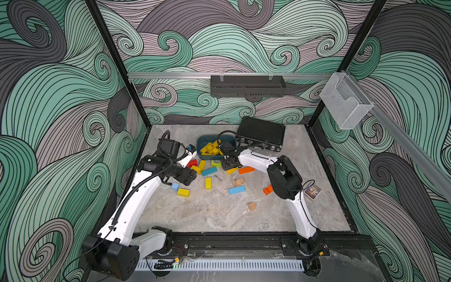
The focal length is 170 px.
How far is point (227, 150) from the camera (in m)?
0.818
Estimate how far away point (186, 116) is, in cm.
122.7
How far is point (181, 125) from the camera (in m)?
1.244
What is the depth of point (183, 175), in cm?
66.8
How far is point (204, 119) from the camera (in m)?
1.246
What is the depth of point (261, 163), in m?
0.632
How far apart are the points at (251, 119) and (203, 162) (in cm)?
46.2
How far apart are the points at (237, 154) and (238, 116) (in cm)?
54.5
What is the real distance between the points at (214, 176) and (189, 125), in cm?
44.7
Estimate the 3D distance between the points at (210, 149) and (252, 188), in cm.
33.7
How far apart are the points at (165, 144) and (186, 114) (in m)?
0.681
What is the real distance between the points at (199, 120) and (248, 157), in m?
0.649
